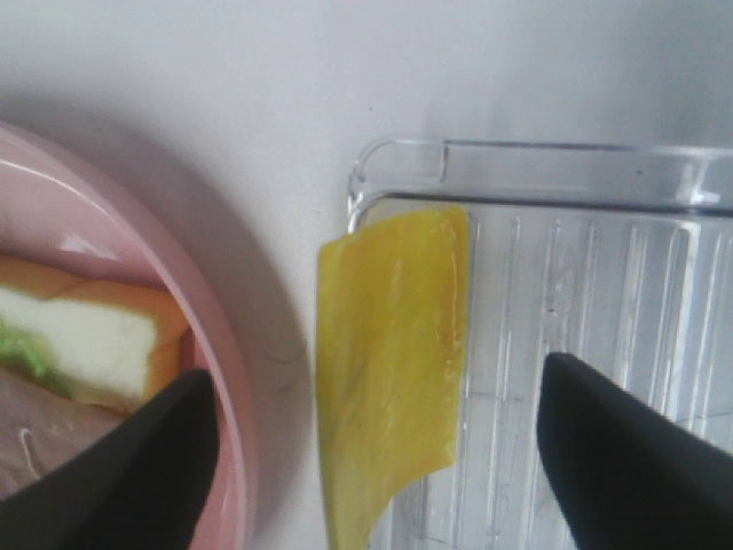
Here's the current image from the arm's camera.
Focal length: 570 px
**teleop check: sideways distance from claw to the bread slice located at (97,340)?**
Left by 7.8 cm.

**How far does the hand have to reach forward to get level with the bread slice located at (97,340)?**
About 4.9 cm.

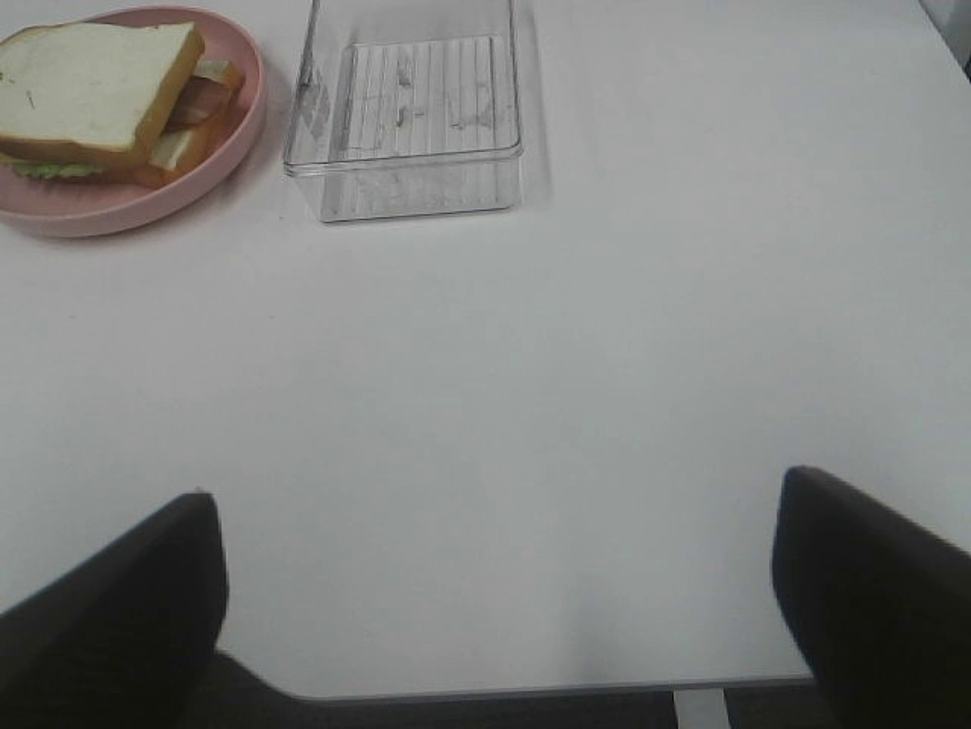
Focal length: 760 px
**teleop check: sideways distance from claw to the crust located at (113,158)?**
Left by 20.8 cm.

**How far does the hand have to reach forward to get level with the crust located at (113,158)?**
About 35.2 cm.

